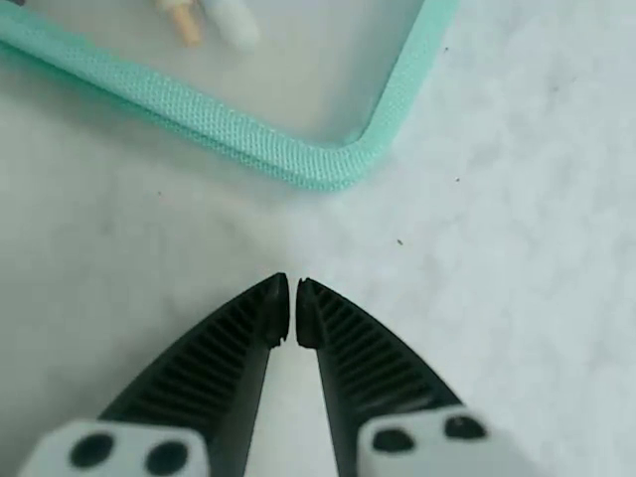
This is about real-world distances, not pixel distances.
<question>For the log: distance between the point at [388, 119] and the point at [482, 49]?</question>
<answer>Straight line: 5.9 centimeters.</answer>
<question>Depth reading at the point at [244, 386]?</question>
<answer>10.1 centimeters or so.</answer>
<question>If I'm looking through this camera, how far away is the point at [388, 119]?</question>
<answer>It's roughly 16.1 centimeters from the lens.</answer>
<question>depth from camera for the point at [224, 95]</question>
<answer>Around 16.3 centimeters.</answer>
<question>Need depth of the point at [336, 246] from the camera.</question>
<answer>Approximately 16.6 centimeters.</answer>
<question>What depth does the camera see the point at [482, 49] at?</question>
<answer>Somewhere near 18.4 centimeters.</answer>
<question>At what distance from the camera does the point at [467, 109] appear?</question>
<answer>That's 18.1 centimeters.</answer>
